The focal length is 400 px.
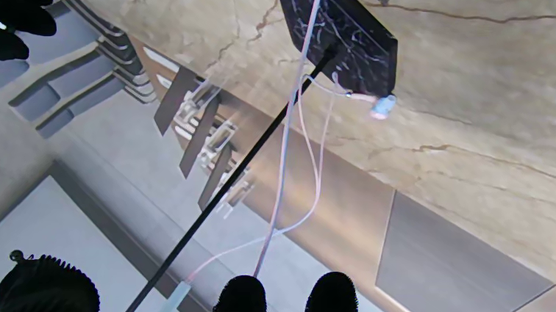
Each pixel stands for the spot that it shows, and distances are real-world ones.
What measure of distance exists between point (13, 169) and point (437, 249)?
0.801m

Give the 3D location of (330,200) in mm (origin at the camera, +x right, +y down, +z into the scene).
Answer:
(72, 60, 535)

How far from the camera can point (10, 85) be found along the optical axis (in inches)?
36.03

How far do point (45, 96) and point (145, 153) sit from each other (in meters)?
0.337

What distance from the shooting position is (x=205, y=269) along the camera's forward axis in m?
0.559

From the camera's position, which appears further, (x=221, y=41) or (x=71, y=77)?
(x=71, y=77)

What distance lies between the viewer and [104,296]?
1.996 ft

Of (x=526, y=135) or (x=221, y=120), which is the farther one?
(x=221, y=120)

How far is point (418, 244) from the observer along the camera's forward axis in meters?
0.468

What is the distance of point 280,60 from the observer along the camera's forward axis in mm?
410

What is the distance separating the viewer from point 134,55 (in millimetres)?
889

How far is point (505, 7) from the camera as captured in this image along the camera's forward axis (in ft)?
0.579

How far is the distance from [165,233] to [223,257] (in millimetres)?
119

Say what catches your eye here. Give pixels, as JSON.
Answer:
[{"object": "post", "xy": [221, 194]}]

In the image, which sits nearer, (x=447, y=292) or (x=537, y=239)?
(x=537, y=239)

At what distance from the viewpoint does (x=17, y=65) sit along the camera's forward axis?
918 millimetres

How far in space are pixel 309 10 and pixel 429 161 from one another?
181 mm

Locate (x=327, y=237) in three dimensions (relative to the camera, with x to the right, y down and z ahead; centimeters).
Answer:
(6.6, 10.7, 51.5)
